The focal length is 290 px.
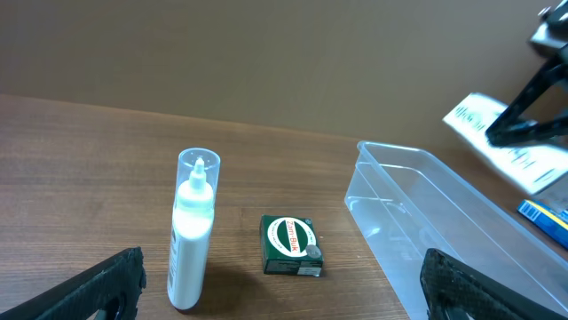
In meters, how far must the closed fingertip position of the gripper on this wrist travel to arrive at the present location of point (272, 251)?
0.213

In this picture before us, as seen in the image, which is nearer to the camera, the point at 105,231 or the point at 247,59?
the point at 105,231

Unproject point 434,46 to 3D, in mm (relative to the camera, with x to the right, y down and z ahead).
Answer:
(320, -243, 610)

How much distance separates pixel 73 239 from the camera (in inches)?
11.13

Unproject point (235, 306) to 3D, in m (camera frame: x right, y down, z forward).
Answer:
(-0.045, 0.133, 0.263)

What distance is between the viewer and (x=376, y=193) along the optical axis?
36.1 cm

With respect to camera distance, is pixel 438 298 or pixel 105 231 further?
pixel 105 231

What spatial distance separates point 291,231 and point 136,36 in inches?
16.60

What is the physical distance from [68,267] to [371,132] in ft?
2.041

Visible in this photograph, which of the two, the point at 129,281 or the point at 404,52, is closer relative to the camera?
the point at 129,281

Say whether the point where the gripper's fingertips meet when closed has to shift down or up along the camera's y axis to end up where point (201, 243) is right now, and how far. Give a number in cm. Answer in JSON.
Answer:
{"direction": "down", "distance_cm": 2.7}

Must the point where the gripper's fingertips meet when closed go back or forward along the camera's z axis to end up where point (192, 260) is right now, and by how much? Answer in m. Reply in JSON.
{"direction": "forward", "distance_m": 0.122}

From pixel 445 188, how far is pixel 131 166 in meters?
0.443

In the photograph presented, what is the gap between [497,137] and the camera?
244 mm

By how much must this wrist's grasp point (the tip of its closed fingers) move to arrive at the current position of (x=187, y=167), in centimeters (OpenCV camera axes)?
(-6.7, -2.9, 10.6)

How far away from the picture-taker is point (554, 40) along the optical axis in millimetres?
252

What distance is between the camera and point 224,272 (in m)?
0.292

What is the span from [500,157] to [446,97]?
514mm

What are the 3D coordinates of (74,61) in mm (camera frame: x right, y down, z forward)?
(-358, -169, 486)

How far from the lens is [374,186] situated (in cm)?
36.6

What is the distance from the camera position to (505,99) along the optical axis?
732 millimetres

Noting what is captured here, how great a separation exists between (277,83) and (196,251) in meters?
0.434

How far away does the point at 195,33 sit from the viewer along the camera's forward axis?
50.3 centimetres

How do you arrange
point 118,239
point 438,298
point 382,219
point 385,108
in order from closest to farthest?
point 438,298, point 118,239, point 382,219, point 385,108

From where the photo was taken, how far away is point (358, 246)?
0.371 m

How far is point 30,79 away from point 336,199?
1.817ft

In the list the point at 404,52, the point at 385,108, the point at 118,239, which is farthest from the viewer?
the point at 385,108
